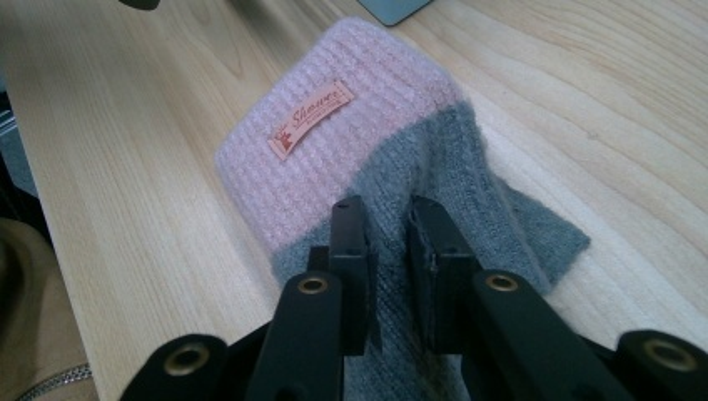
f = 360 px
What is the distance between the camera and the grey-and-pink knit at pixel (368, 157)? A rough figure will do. About 11 cm
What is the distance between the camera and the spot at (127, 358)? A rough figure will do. About 15 cm
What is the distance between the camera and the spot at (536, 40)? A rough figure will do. About 17 cm
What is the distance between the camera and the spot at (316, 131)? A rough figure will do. About 12 cm
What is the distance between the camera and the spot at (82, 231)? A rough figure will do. About 18 cm
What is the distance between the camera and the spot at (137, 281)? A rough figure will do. About 16 cm
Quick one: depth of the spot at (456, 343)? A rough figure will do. About 7 cm
